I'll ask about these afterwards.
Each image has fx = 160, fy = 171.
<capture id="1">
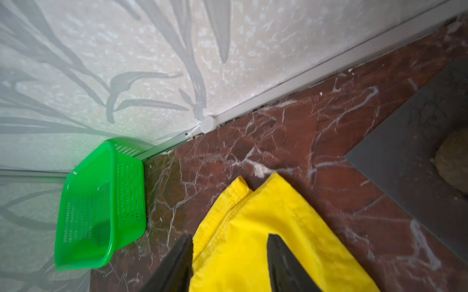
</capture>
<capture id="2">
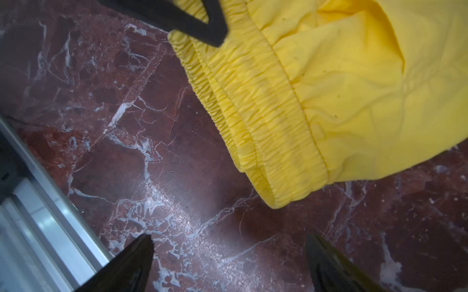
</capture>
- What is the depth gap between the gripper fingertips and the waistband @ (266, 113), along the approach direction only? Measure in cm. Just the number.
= 5.3
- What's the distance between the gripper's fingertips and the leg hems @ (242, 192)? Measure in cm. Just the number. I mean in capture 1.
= 18.5
